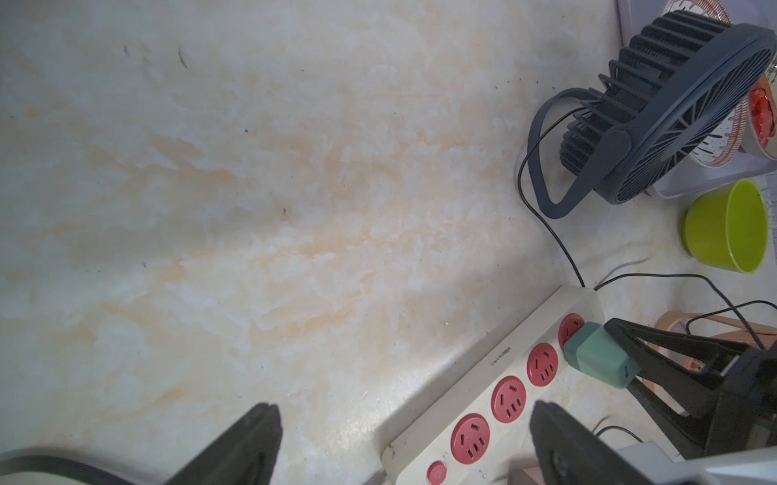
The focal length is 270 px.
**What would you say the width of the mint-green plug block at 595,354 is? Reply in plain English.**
It's about 3.3 centimetres across.

